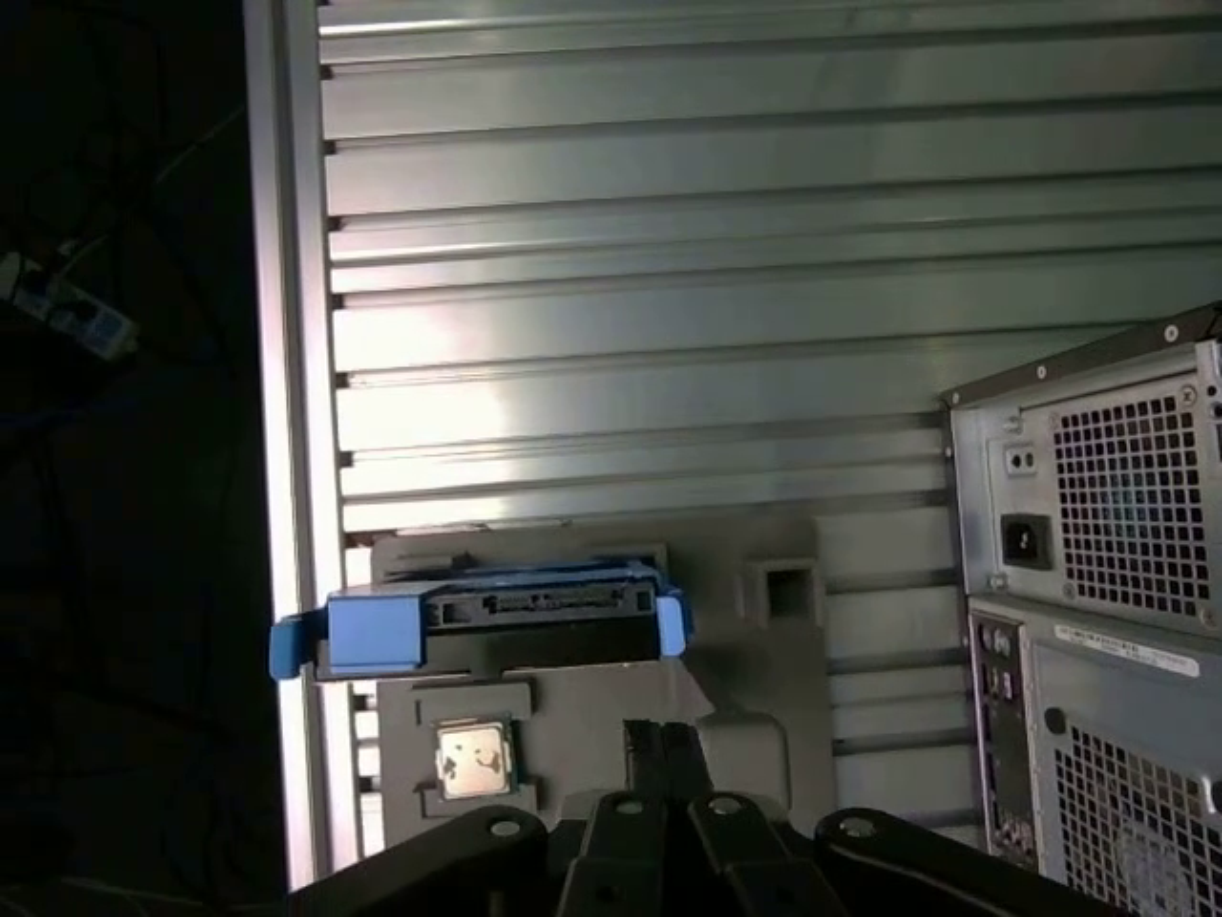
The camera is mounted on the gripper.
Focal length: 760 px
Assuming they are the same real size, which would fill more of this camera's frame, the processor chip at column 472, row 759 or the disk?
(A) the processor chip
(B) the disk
(B) the disk

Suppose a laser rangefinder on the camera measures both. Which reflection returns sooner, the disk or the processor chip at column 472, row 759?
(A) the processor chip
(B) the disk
(B) the disk

